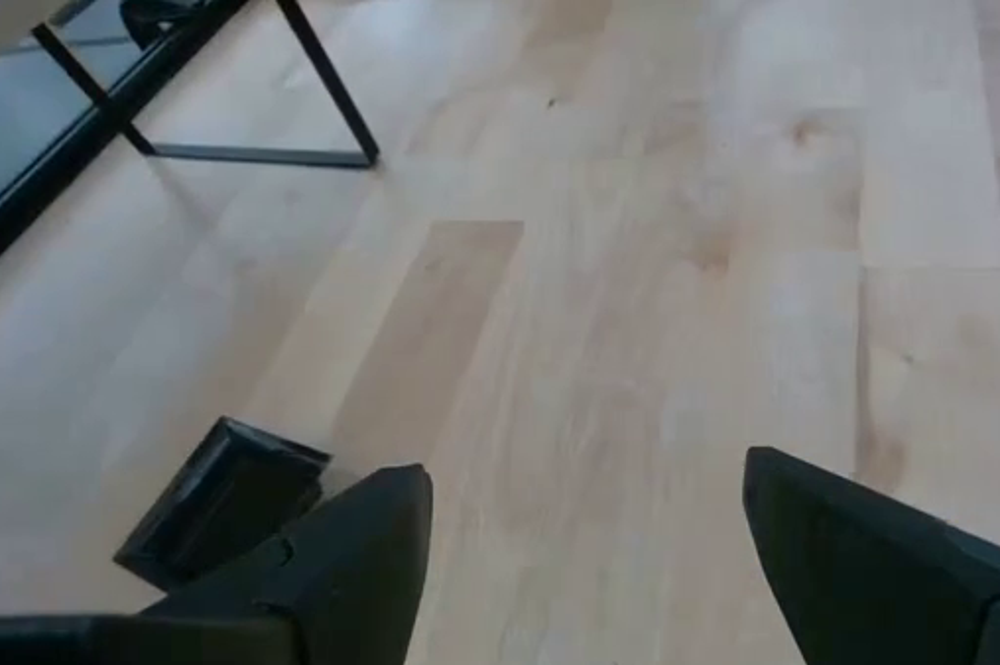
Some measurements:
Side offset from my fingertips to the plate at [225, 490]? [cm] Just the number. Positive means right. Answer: -11.9
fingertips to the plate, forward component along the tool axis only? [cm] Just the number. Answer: 10.5
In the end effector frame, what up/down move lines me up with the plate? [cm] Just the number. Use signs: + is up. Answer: -6.9
